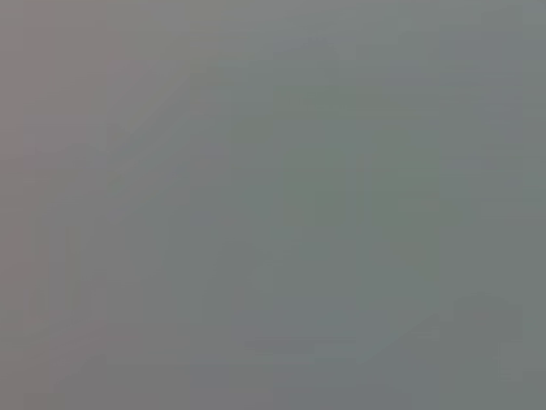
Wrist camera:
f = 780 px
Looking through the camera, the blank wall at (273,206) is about 346 mm away.
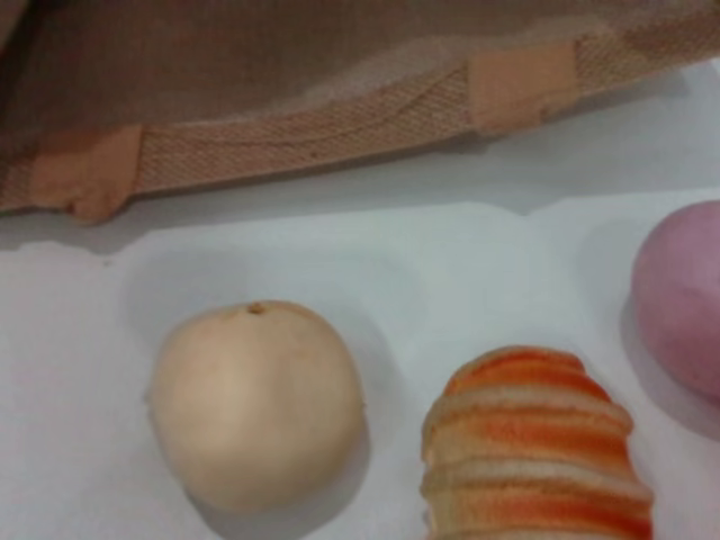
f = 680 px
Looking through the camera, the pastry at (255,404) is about 189 mm away.
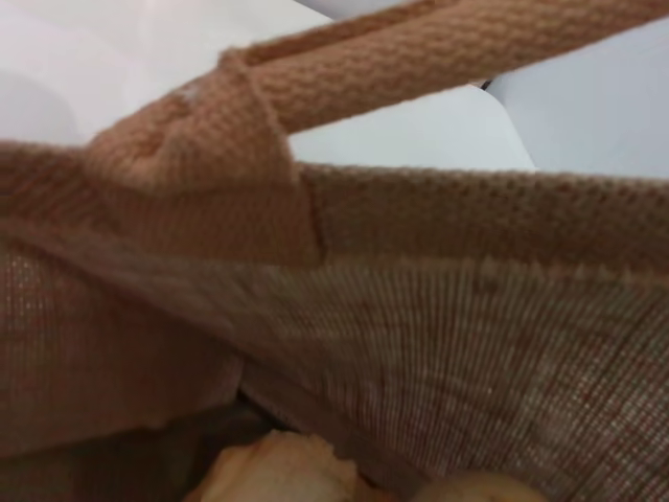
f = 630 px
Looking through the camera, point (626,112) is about 573 mm away.
